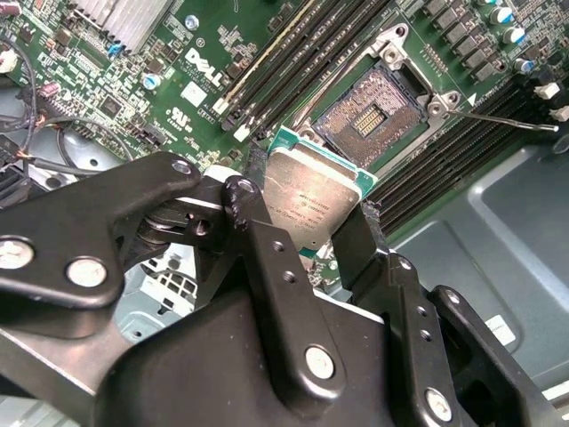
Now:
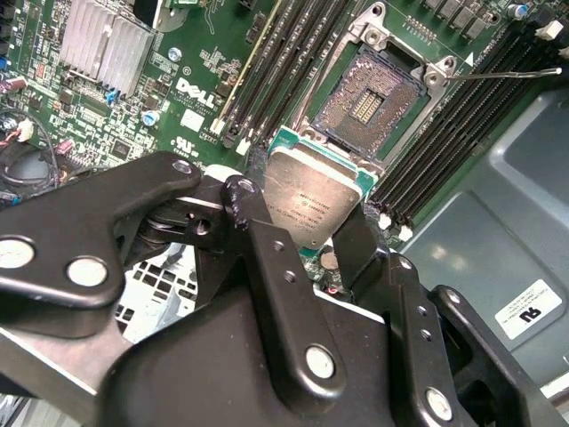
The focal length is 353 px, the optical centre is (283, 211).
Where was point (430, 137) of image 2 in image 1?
[420, 163]
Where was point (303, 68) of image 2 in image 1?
[318, 69]
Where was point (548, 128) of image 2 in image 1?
[526, 178]
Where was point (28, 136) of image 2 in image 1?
[8, 69]
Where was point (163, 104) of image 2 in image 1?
[167, 70]
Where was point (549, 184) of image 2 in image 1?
[519, 230]
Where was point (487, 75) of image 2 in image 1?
[484, 117]
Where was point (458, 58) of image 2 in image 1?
[462, 95]
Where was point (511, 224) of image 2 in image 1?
[479, 260]
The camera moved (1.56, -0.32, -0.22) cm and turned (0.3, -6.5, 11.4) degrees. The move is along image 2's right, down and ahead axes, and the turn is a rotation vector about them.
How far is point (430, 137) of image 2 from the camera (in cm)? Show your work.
Same point in image 1: (420, 163)
Lens distortion: small
Without the rotation = (420, 163) rotated by (-0.3, 6.5, -11.4) degrees = (455, 131)
Disparity in x = 455 - 430 = 25 px
Pixels from centre = 455 - 283 = 172 px
Depth = (focal length * move right - pixels from centre * move ahead) / disparity = (353 * 1.56 - 172 * (-0.22)) / 25 = (550.68 - (-37.84)) / 25 = 588.52 / 25 = 23.5 cm
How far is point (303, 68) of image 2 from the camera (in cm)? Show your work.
Same point in image 1: (318, 69)
Lens distortion: small
Without the rotation = (318, 69) rotated by (-0.3, 6.5, -11.4) degrees = (330, 61)
Disparity in x = 330 - 303 = 27 px
Pixels from centre = 330 - 283 = 47 px
Depth = (focal length * move right - pixels from centre * move ahead) / disparity = (353 * 1.56 - 47 * (-0.22)) / 27 = (550.68 - (-10.34)) / 27 = 561.02 / 27 = 20.8 cm
